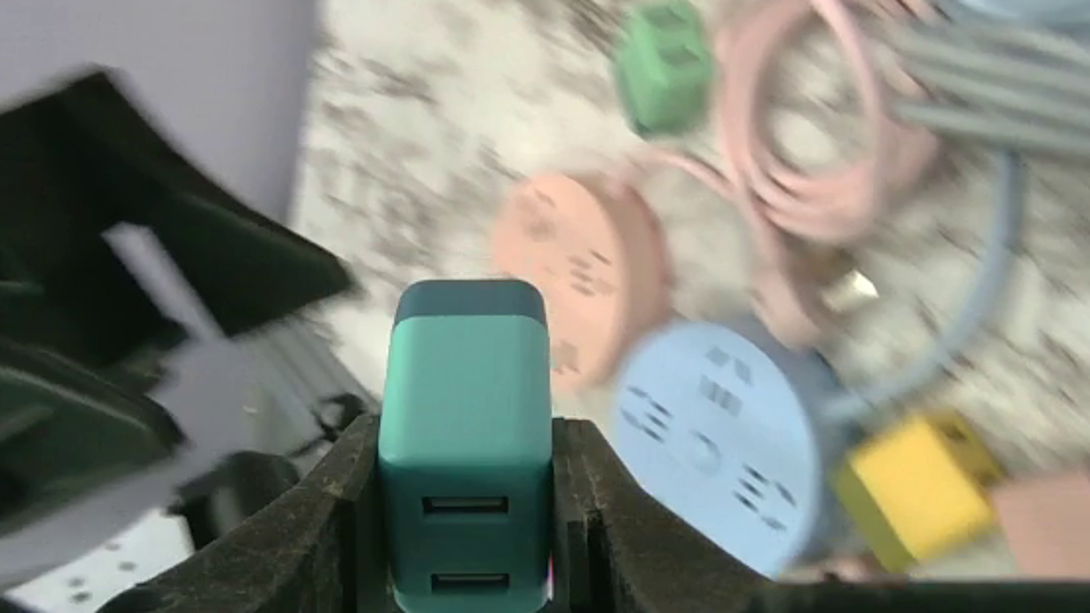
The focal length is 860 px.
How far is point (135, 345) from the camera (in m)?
0.282
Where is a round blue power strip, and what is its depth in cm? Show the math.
Location: (728, 444)
Endpoints: (633, 351), (833, 498)
Size in the image = sqrt((833 - 633)^2 + (498 - 351)^2) = 248 px
Real size ≈ 10.4 cm
Depth = focal length * real size / size in the image = 860 * 10.4 / 248 = 36.1 cm
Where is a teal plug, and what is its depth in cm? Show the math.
Location: (466, 389)
Endpoints: (377, 450), (550, 450)
Size in the image = 550 - 377 = 173 px
Real size ≈ 2.4 cm
Depth = focal length * real size / size in the image = 860 * 2.4 / 173 = 11.9 cm
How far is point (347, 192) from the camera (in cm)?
64.3
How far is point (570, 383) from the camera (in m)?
0.412
